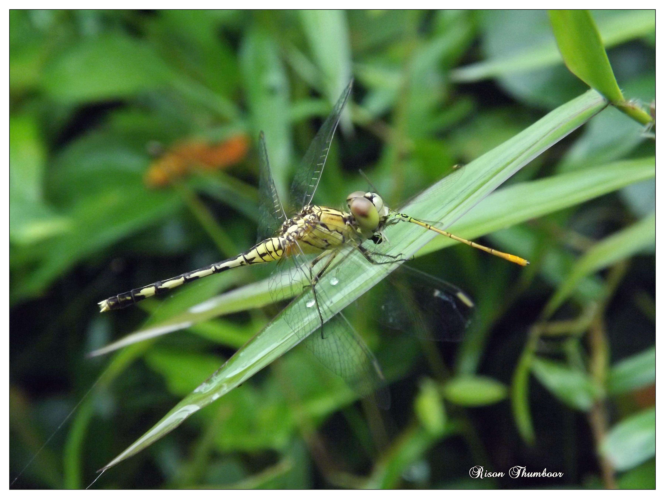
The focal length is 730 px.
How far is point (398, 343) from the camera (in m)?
0.129
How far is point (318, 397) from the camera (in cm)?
12.6
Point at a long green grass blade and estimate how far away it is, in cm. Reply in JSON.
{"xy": [470, 225], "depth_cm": 9.1}
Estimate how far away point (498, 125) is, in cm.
13.2
